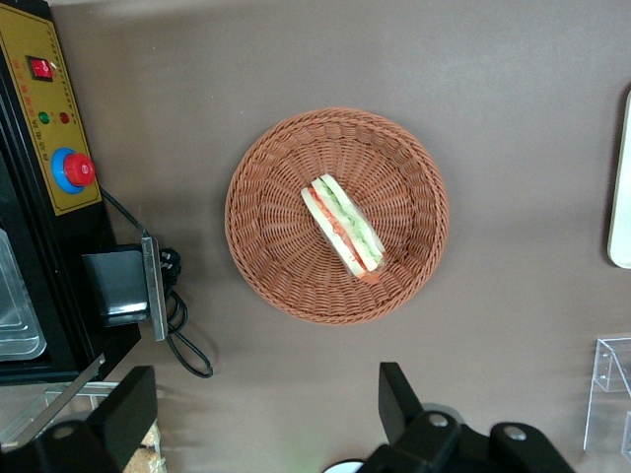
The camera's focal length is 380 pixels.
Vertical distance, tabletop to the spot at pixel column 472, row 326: 0.00 m.
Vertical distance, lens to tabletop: 0.54 m.
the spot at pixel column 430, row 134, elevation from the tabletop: 0.00 m.
